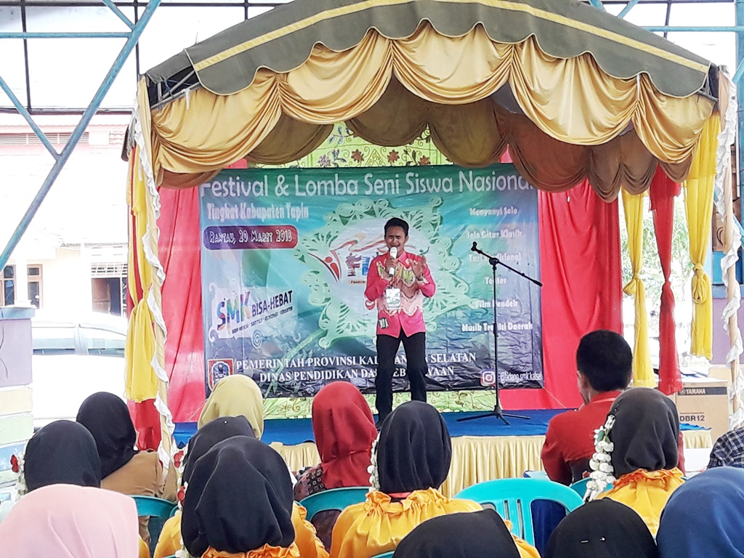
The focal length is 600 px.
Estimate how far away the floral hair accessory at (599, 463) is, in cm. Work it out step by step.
Edges: (608, 413), (594, 498)
Actual size ≈ 25.4 cm
Apparent size = √((608 − 594)² + (498 − 413)²) = 86 px
Depth = focal length × actual size / apparent size = 600 × 25.4 / 86 = 177.2 cm
